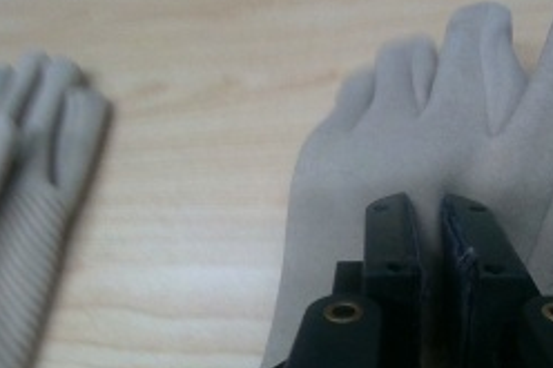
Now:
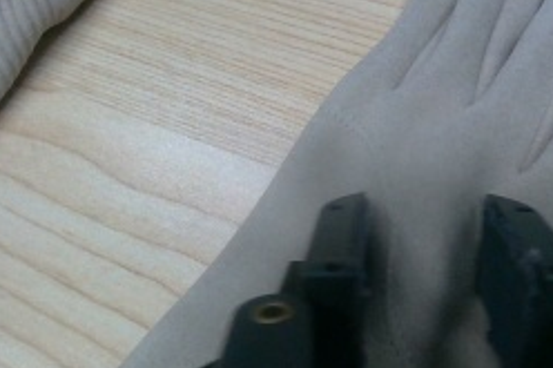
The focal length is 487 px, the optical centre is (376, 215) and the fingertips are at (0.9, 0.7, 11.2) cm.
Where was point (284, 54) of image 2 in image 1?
[245, 176]
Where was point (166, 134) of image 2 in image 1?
[180, 269]
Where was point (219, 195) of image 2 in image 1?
[235, 300]
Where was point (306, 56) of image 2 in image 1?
[262, 171]
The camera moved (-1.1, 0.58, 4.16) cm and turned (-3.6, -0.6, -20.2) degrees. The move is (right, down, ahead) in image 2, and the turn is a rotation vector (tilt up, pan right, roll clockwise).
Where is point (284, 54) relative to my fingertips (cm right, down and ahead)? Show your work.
In image 1: (245, 176)
Lens distortion: small
Without the rotation = (245, 176) rotated by (3.6, 0.6, 20.2) degrees = (276, 103)
Shift in y = 103 − 54 = 49 px
Pixels from centre = 103 − 215 = -112 px
Depth = (focal length × move down − pixels from centre × move ahead) ÷ shift = (487 × 0.58 − (-112) × 4.16) ÷ 49 = (282.46 − (-465.92)) ÷ 49 = 748.38 ÷ 49 = 15.3 cm
Right of the camera = (x − centre x) × depth ÷ focal length = (284 − 376) × 15.3 ÷ 487 = -2.9 cm
Down from the camera = (y − centre y) × depth ÷ focal length = (54 − 215) × 15.3 ÷ 487 = -5.1 cm
From the fingertips = (right, down, depth) − fingertips = (-2.9, -5.1, 15.3) − (0.9, 0.7, 11.2) = (-3.8, -5.8, 4.1) cm
If I closed now, would that point be between the fingertips? no
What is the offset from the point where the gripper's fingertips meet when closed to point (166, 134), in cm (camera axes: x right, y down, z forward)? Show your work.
In image 1: (180, 269)
Lens distortion: small
Without the rotation = (180, 269) rotated by (3.6, 0.6, 20.2) degrees = (185, 169)
Shift in y = 169 − 134 = 35 px
Pixels from centre = 169 − 215 = -46 px
Depth = (focal length × move down − pixels from centre × move ahead) ÷ shift = (487 × 0.58 − (-46) × 4.16) ÷ 35 = (282.46 − (-191.36)) ÷ 35 = 473.82 ÷ 35 = 13.5 cm
Right of the camera = (x − centre x) × depth ÷ focal length = (166 − 376) × 13.5 ÷ 487 = -5.8 cm
Down from the camera = (y − centre y) × depth ÷ focal length = (134 − 215) × 13.5 ÷ 487 = -2.2 cm
From the fingertips = (right, down, depth) − fingertips = (-5.8, -2.2, 13.5) − (0.9, 0.7, 11.2) = (-6.7, -2.9, 2.3) cm
If I closed now, would that point be between the fingertips? no
